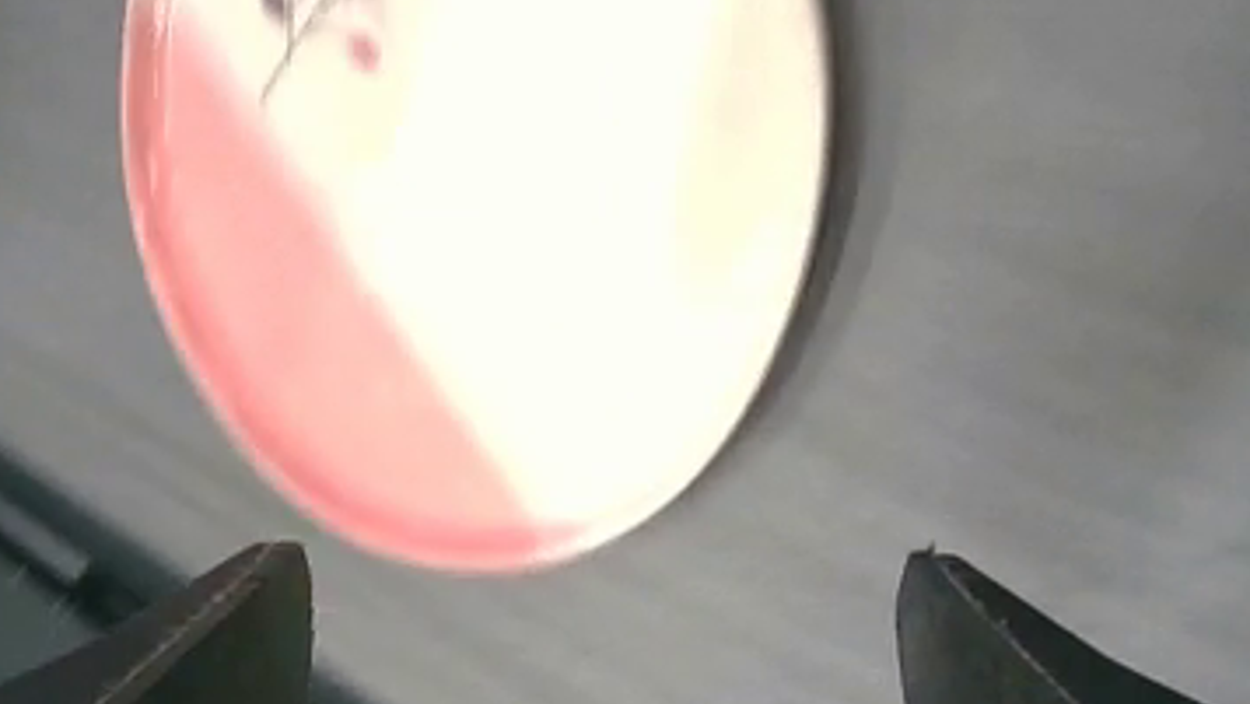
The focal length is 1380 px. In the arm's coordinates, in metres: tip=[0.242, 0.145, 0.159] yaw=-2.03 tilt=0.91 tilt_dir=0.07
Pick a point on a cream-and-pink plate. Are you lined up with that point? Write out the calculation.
Cream-and-pink plate: pixel (474, 71)
Going straight down, the gripper lands at: (1001, 423)
Offset right in the image ≈ -0.124 m
Offset up in the image ≈ 0.073 m
Image right, in the arm's axes = (cos(yaw), sin(yaw)) = (cos(-2.03), sin(-2.03)) = (-0.443, -0.896)
Image up, in the arm's axes = (-sin(yaw), cos(yaw)) = (0.896, -0.443)
Move = offset right × image right + offset up × image up = -0.124 × (-0.443, -0.896) + 0.073 × (0.896, -0.443) = (0.120, 0.079) m
Goal = tip + move = (0.242, 0.145) + (0.120, 0.079) = (0.362, 0.224) m
Length of the move = √(0.120² + 0.079²) = 0.144 m
Lined up (within 0.02 m)? 0.144 ≥ 0.02, so no
